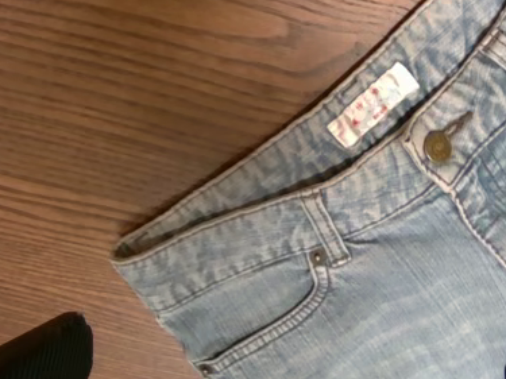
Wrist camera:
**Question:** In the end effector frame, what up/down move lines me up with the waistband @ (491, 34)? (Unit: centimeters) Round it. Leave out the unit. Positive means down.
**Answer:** -4

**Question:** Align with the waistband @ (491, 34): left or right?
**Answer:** right

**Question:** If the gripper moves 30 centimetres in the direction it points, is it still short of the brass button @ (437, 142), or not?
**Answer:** no

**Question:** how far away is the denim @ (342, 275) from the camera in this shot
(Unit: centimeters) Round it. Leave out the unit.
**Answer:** 28

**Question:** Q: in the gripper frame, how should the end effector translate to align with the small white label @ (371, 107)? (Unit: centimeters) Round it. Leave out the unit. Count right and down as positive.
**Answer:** 4, 0

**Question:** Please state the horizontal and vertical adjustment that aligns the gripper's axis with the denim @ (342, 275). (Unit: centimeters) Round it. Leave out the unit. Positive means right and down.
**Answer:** 3, 10

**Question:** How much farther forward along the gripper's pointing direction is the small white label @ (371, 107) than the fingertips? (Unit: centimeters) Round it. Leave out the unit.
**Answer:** 16

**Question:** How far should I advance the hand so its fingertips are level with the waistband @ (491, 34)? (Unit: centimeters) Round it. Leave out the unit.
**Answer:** 17

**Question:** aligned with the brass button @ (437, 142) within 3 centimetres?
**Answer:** no

